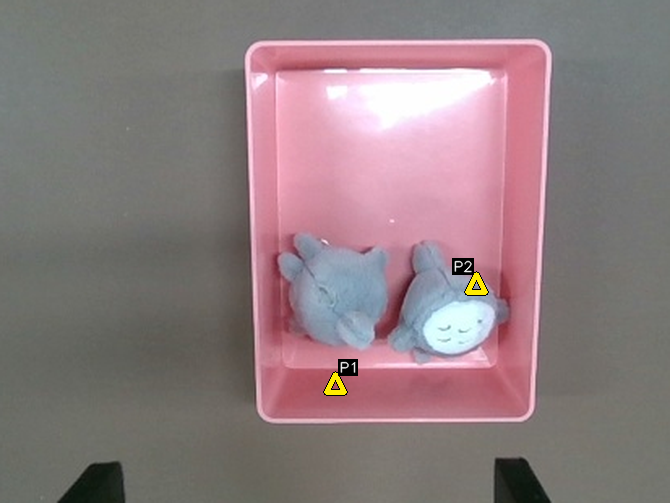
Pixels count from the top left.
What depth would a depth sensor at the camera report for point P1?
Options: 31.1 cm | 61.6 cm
61.6 cm
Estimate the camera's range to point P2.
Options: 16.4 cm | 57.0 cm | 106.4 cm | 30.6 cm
57.0 cm
